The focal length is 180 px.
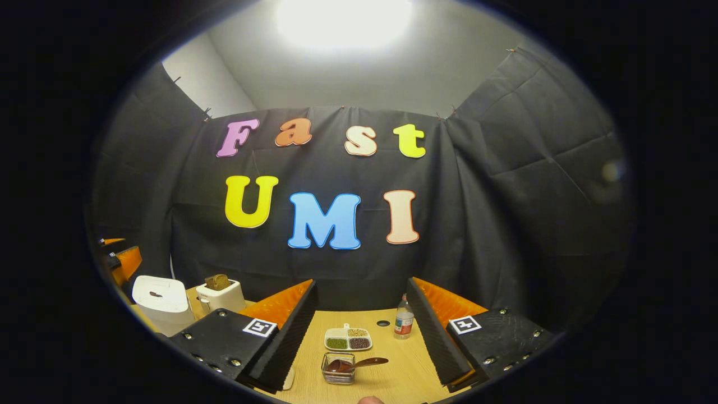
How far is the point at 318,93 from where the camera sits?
2.320 m

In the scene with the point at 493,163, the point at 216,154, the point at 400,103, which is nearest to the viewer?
the point at 493,163

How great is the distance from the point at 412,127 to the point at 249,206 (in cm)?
118.5

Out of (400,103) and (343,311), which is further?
(400,103)

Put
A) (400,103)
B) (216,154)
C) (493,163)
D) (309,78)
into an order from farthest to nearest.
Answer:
(400,103), (309,78), (216,154), (493,163)

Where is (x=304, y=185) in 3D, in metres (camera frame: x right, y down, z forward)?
(-0.295, -0.122, 0.940)

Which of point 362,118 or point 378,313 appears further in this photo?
point 362,118

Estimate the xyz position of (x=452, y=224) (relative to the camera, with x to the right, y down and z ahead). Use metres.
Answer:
(0.473, 0.112, 0.821)

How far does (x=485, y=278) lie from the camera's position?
0.563 metres

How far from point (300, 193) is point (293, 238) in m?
0.269

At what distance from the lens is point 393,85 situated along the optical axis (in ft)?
6.532

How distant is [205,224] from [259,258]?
1.494 ft

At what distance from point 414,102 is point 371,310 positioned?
298.6cm

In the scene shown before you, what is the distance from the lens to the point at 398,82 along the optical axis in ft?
6.325

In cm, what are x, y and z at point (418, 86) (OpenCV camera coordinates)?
(83.9, -192.1, 191.4)

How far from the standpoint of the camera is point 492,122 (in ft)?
1.982

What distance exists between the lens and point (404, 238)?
87.6 centimetres

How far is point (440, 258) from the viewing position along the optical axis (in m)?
0.795

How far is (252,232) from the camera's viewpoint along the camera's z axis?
843 mm

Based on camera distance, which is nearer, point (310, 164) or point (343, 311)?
point (343, 311)

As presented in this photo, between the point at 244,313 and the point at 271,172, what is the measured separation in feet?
3.326

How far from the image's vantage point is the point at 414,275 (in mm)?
829

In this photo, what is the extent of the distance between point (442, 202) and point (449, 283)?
48.0 cm
